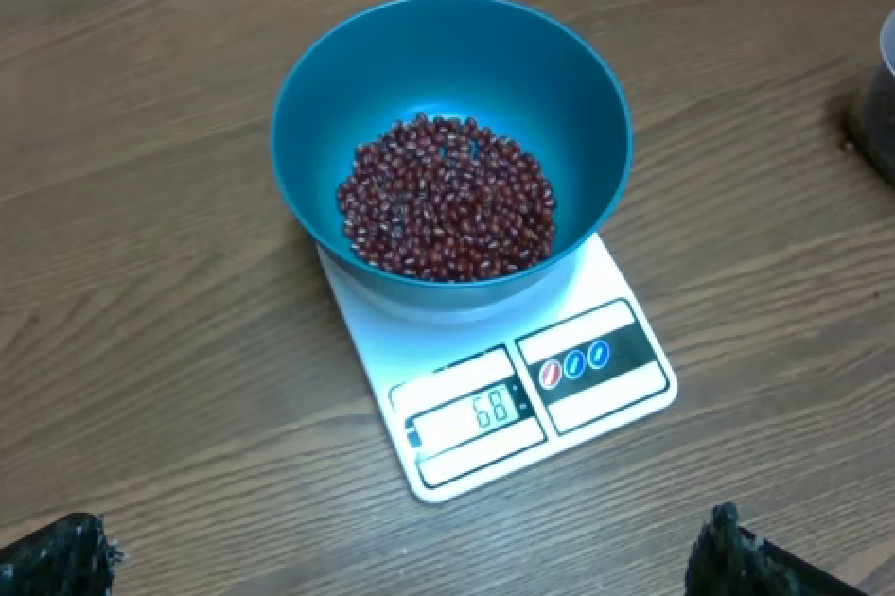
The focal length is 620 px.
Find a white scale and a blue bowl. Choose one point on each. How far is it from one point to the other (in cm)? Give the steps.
White scale: pixel (506, 379), depth ≈ 32.4 cm
Blue bowl: pixel (441, 55), depth ≈ 33.9 cm
Difference across the image ≈ 18.0 cm
Depth difference = 33.9 - 32.4 = 1.5 cm
Distance = √(difference across the image² + depth difference²) = √(18.0² + 1.5²) = 18.1 cm
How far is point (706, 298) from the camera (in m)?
0.36
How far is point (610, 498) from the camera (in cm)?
31.8
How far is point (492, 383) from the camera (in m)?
0.32
